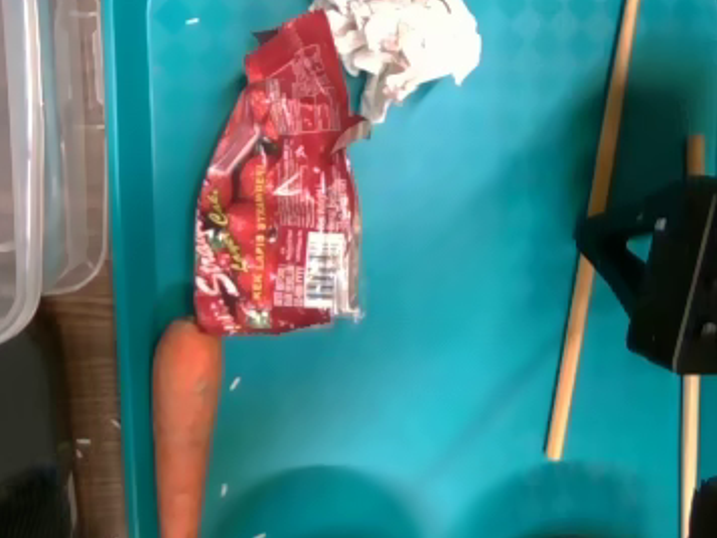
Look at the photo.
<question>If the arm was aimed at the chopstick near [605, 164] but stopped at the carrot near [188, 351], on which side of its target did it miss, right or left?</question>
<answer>left</answer>
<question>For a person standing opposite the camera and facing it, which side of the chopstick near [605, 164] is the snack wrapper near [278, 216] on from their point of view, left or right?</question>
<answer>right</answer>
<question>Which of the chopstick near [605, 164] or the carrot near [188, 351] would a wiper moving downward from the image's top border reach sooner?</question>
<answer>the chopstick</answer>
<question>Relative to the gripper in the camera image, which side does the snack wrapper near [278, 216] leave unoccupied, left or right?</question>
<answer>right</answer>
